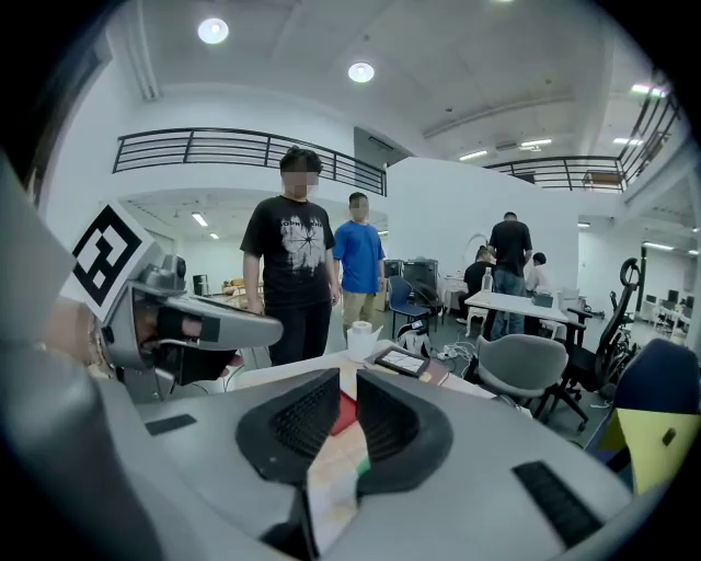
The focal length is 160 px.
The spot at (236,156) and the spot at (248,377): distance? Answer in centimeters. My estimate is 344 centimeters.
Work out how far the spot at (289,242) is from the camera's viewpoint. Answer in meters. Roughly 0.76 meters.
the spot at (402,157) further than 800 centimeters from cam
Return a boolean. false
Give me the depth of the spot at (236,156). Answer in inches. Roughly 82 inches from the viewpoint.
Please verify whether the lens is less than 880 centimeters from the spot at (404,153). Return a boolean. true
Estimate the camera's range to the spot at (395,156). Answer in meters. The depth is 4.82 meters.
